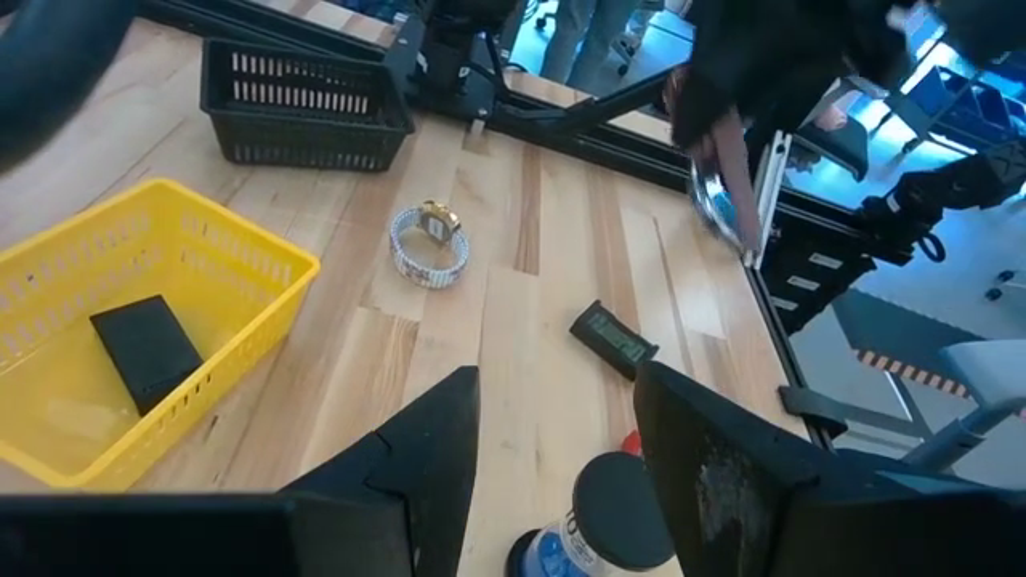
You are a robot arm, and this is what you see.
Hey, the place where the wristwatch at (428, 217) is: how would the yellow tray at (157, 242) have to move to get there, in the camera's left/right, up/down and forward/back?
148 millimeters right / 29 millimeters up / 95 millimeters forward
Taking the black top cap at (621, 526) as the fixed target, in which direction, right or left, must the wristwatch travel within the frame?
right
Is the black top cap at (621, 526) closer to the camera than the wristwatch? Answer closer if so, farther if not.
closer
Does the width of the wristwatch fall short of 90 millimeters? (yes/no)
yes
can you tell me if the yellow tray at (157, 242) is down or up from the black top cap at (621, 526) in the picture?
up
